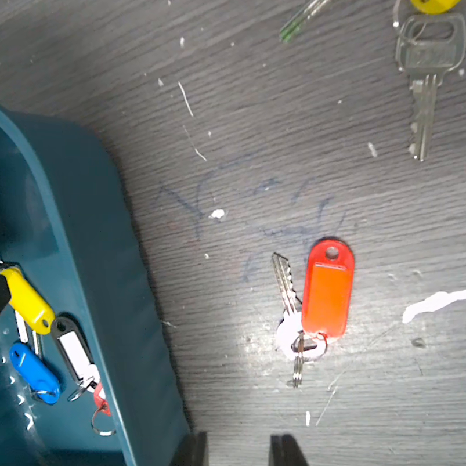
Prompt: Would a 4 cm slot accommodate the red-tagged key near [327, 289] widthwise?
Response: Yep

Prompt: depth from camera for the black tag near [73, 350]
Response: Around 25.2 cm.

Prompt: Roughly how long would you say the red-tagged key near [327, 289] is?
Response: My estimate is 4.6 cm.

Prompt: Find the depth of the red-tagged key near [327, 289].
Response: Maybe 19.0 cm.

